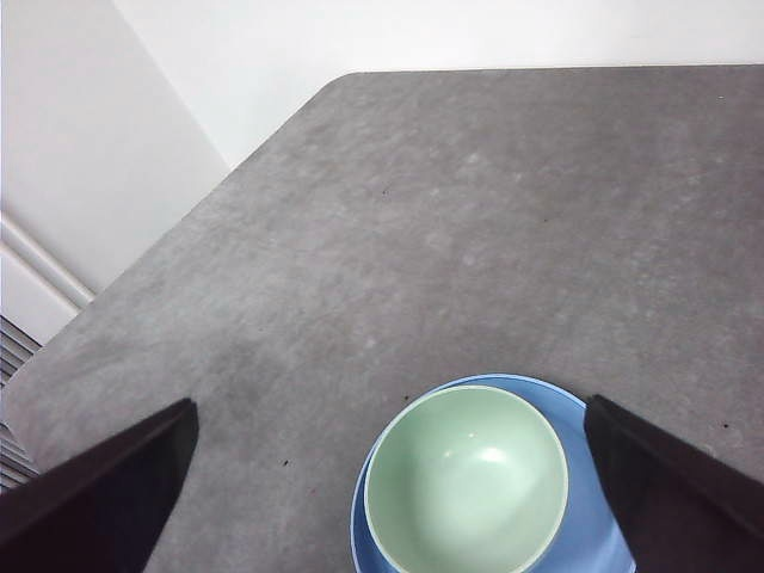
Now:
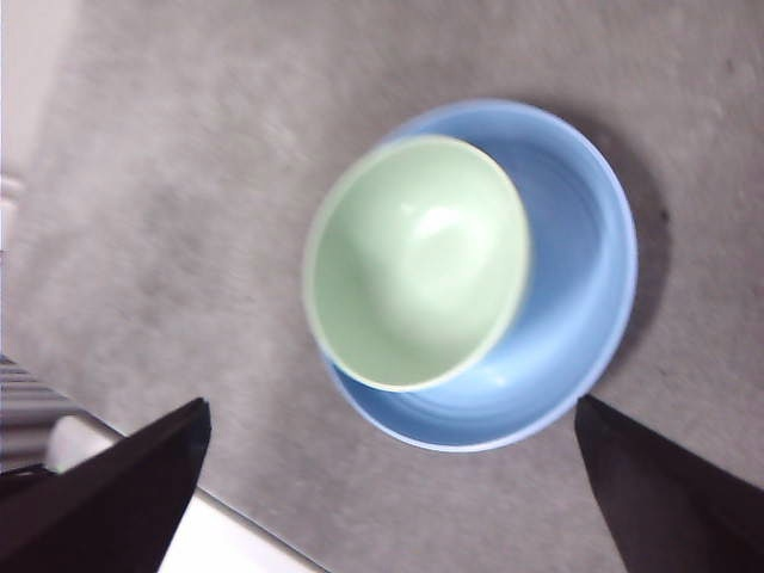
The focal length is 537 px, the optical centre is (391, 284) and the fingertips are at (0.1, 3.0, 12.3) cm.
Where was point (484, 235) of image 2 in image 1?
[522, 482]
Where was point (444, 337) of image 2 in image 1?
[465, 558]
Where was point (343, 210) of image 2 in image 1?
[410, 418]
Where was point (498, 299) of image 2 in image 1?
[522, 544]
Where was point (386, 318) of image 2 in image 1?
[418, 519]
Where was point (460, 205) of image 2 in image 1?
[508, 450]
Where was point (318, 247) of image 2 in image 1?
[383, 441]
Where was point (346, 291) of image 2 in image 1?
[392, 485]
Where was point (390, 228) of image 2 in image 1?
[442, 446]
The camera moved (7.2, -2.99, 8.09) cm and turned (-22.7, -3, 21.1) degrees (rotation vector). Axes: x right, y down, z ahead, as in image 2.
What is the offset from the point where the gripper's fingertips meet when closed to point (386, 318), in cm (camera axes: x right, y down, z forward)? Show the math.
Match in image 1: (418, 519)
Lens distortion: small
With the camera's turn undone = (418, 519) rotated by (22.7, 3, -21.1) degrees = (482, 270)
Shift in x = 482 − 386 = 96 px
Pixels from centre = 482 − 391 = 91 px
Depth = (focal length × move right − pixels from centre × move ahead) / shift = (537 × 7.2 − 91 × 8.09) / 96 = (3866.4 − 736.19) / 96 = 3130.21 / 96 = 32.6 cm
Right of the camera = (x − centre x) × depth / focal length = (386 − 391) × 32.6 / 537 = -0.3 cm
Down from the camera = (y − centre y) × depth / focal length = (318 − 284) × 32.6 / 537 = 2.1 cm
Offset = (right, down, depth) − fingertips = (-0.3, 2.1, 32.6) − (0.1, 3.0, 12.3) = (-0.4, -0.9, 20.3) cm
Is that point where the fingertips would close? no
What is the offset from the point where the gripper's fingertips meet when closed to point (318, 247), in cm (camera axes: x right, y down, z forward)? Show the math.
Match in image 1: (383, 441)
Lens distortion: small
With the camera's turn undone = (383, 441) rotated by (22.7, 3, -21.1) degrees = (428, 216)
Shift in x = 428 − 318 = 110 px
Pixels from centre = 428 − 391 = 37 px
Depth = (focal length × move right − pixels from centre × move ahead) / shift = (537 × 7.2 − 37 × 8.09) / 110 = (3866.4 − 299.33) / 110 = 3567.07 / 110 = 32.4 cm
Right of the camera = (x − centre x) × depth / focal length = (318 − 391) × 32.4 / 537 = -4.4 cm
Down from the camera = (y − centre y) × depth / focal length = (247 − 284) × 32.4 / 537 = -2.2 cm
Offset = (right, down, depth) − fingertips = (-4.4, -2.2, 32.4) − (0.1, 3.0, 12.3) = (-4.5, -5.2, 20.1) cm
Is that point where the fingertips would close? no
